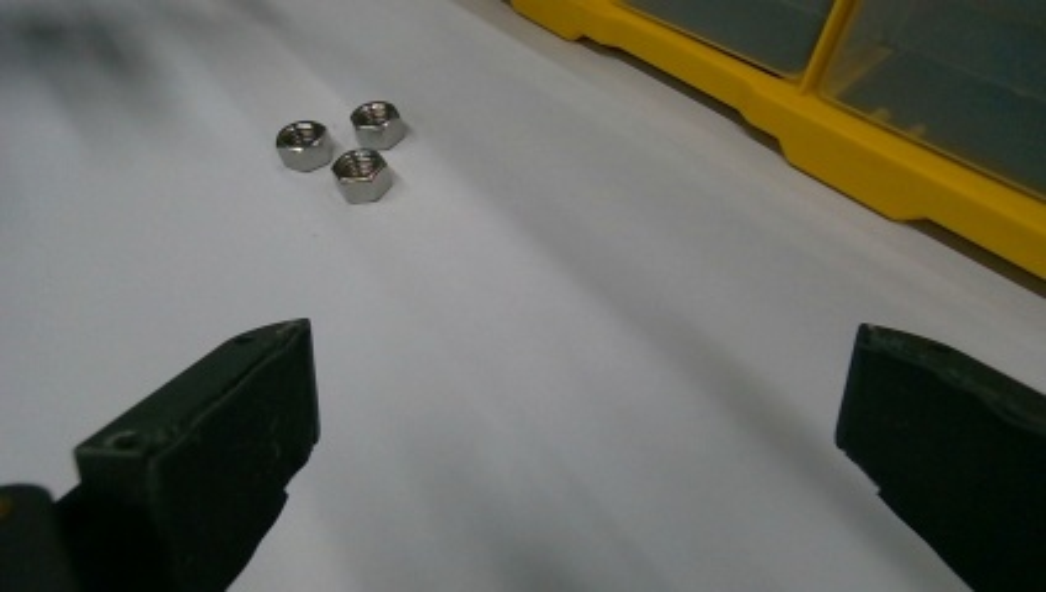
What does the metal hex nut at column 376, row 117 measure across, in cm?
2.0 centimetres
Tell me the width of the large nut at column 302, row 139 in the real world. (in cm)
2.2 centimetres
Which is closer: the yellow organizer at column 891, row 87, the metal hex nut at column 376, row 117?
the yellow organizer
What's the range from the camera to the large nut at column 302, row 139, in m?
0.238 metres
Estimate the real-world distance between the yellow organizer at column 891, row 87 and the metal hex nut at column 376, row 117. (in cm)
21.4 centimetres
